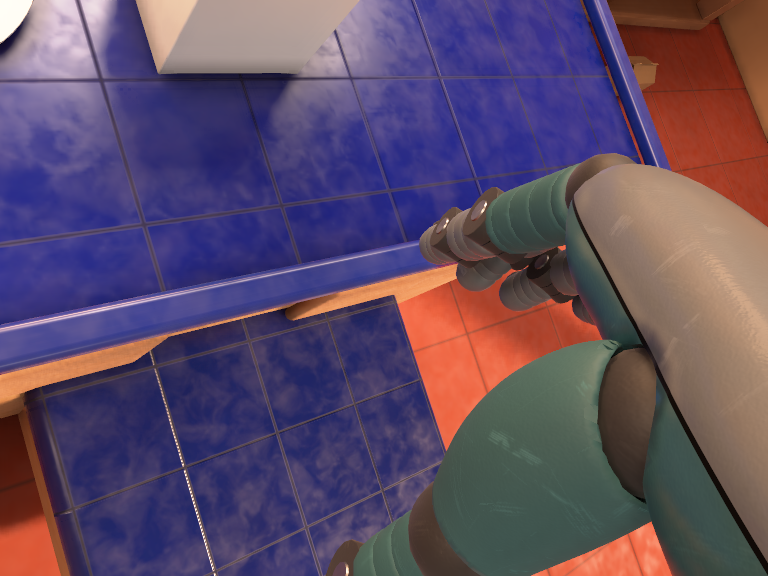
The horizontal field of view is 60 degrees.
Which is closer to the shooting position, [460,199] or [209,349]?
[460,199]

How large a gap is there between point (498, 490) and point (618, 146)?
118.4 cm

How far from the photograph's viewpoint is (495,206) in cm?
17.1

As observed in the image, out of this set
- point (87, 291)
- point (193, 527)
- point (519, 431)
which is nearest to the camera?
point (519, 431)

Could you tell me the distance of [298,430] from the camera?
1.123 m

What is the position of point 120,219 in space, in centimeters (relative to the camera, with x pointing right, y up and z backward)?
(-26.1, 6.8, -65.6)

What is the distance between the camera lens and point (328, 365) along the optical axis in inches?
46.76

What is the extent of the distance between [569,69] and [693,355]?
3.865ft

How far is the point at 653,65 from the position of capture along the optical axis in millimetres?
2896

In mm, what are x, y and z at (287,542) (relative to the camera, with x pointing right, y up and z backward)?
(-154, -407, -1061)

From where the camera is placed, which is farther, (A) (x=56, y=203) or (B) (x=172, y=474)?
(B) (x=172, y=474)

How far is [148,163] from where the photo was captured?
0.687 meters

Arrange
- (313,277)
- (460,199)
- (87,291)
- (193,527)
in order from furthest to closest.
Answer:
1. (193,527)
2. (460,199)
3. (313,277)
4. (87,291)

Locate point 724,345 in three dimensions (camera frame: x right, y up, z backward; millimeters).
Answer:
(43, -7, -85)

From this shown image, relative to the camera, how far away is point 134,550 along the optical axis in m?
0.937

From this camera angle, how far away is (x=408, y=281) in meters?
1.157

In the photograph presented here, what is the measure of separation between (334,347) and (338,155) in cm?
46.7

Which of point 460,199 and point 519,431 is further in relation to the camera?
point 460,199

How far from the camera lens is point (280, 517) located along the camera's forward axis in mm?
1066

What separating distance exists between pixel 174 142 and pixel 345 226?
0.712 ft

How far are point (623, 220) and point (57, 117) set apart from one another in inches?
26.12

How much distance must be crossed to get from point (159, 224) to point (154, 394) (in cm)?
42.0

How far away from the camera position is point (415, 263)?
0.810m
